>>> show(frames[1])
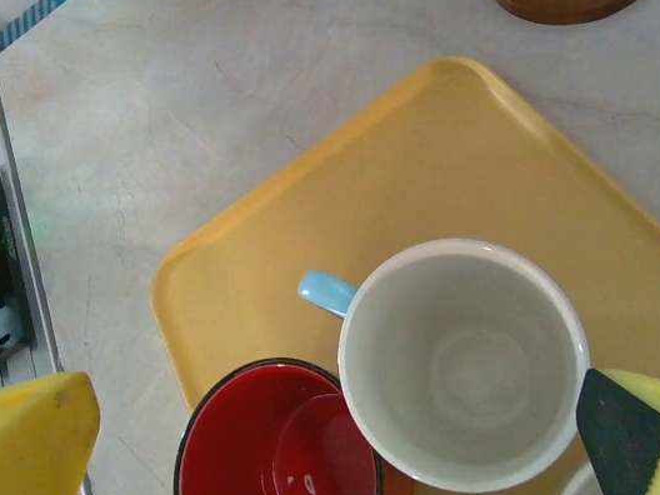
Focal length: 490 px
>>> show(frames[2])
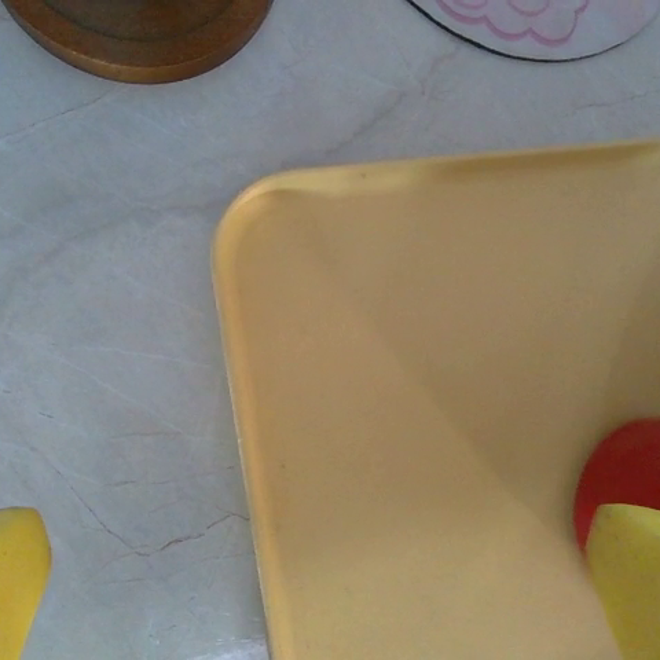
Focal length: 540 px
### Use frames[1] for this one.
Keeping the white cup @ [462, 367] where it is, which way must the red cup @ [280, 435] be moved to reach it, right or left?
Right

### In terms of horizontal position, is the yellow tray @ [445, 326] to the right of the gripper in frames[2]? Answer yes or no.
Yes

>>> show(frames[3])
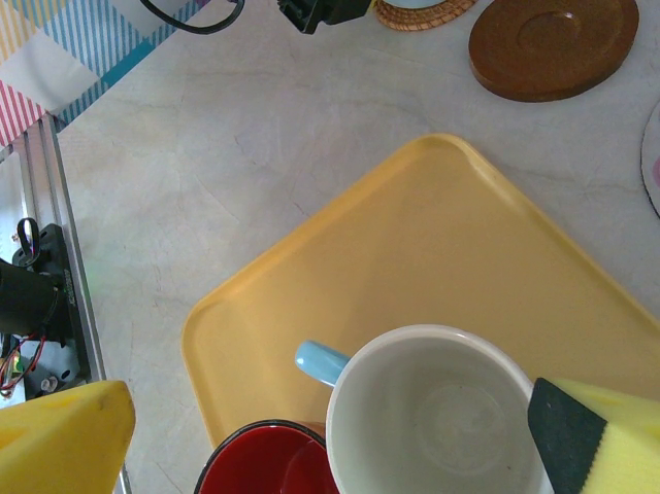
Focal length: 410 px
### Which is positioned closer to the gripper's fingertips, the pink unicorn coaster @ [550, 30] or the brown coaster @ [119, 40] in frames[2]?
The brown coaster

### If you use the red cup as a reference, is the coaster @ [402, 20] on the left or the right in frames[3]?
Right

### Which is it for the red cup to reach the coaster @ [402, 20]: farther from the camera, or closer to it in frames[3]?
Farther

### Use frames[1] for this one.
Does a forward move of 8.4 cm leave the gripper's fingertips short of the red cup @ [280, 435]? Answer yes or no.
Yes

